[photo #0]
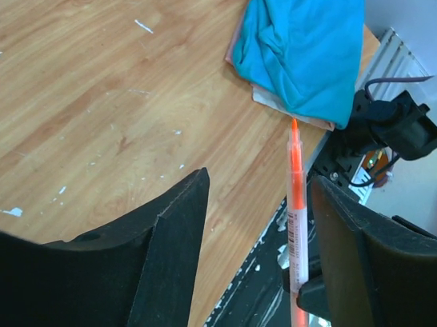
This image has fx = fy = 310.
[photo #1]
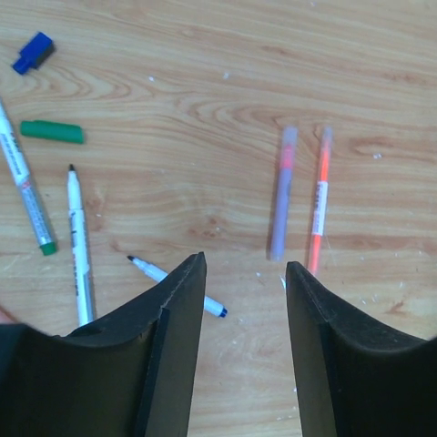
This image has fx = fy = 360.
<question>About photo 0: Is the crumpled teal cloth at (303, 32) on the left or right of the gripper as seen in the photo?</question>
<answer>right</answer>
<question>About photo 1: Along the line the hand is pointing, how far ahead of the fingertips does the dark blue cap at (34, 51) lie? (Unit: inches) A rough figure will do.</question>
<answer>7</answer>
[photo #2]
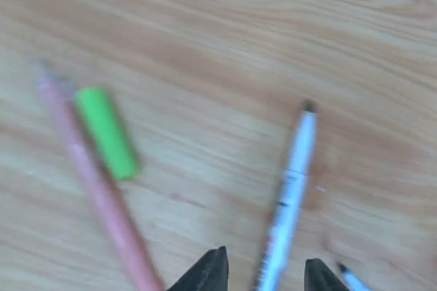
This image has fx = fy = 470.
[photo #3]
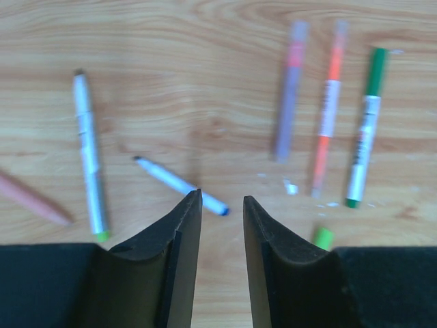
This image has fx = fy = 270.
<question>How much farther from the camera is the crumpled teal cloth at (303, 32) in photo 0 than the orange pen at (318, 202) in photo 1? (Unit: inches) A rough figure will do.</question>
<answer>7</answer>
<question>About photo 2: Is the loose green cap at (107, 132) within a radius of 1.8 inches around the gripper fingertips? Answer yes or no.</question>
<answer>no</answer>
